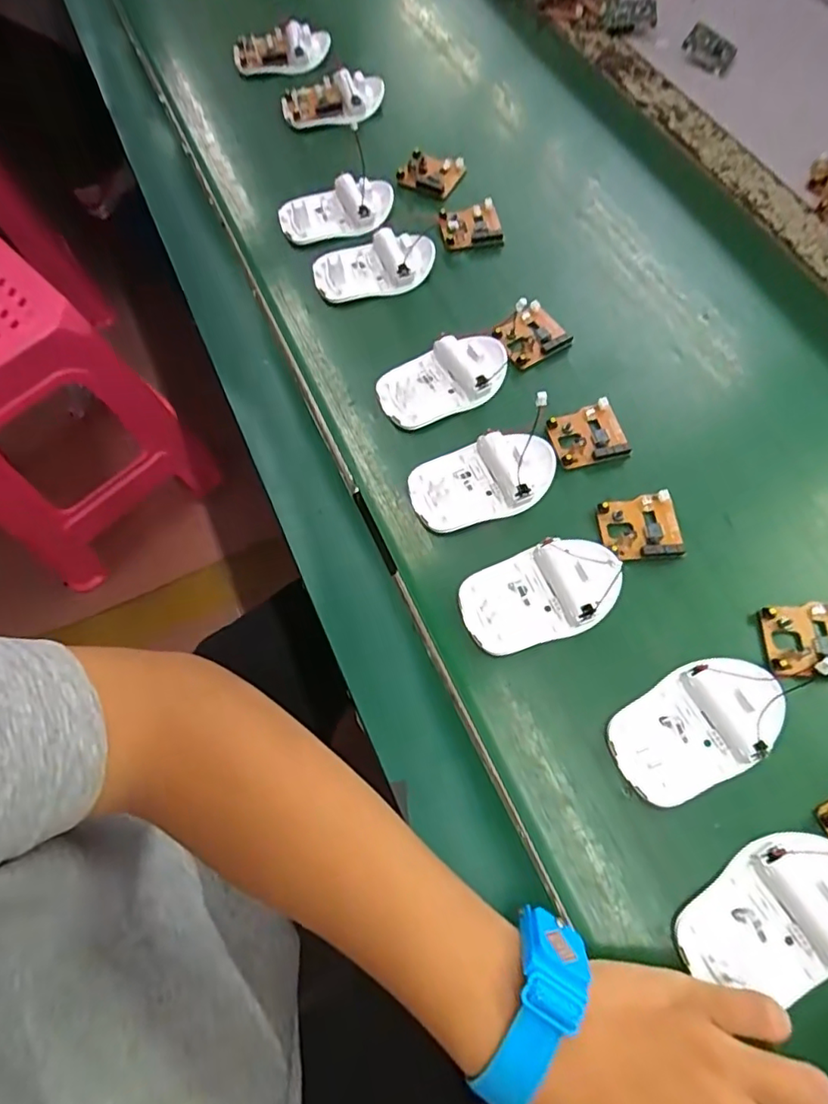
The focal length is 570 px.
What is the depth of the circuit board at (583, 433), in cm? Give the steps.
Edges: (554, 450), (620, 424)
Actual span: about 4.9 cm
Span in pixels = sqrt((620 - 554)^2 + (450 - 424)^2) = 71 px
Distance = focal length * actual span / span in pixels = 570 * 4.9 / 71 = 39.3 cm
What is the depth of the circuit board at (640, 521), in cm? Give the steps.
Edges: (600, 537), (678, 521)
Actual span: about 5.1 cm
Span in pixels = sqrt((678 - 600)^2 + (537 - 521)^2) = 80 px
Distance = focal length * actual span / span in pixels = 570 * 5.1 / 80 = 36.3 cm
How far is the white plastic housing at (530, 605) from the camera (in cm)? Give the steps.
Edges: (469, 634), (621, 561)
Actual span: about 10.1 cm
Span in pixels = sqrt((621 - 469)^2 + (634 - 561)^2) = 169 px
Distance = focal length * actual span / span in pixels = 570 * 10.1 / 169 = 34.1 cm
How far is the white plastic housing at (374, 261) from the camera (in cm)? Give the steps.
Edges: (312, 271), (436, 252)
Actual span: about 10.0 cm
Span in pixels = sqrt((436 - 312)^2 + (271 - 252)^2) = 125 px
Distance = focal length * actual span / span in pixels = 570 * 10.0 / 125 = 45.6 cm
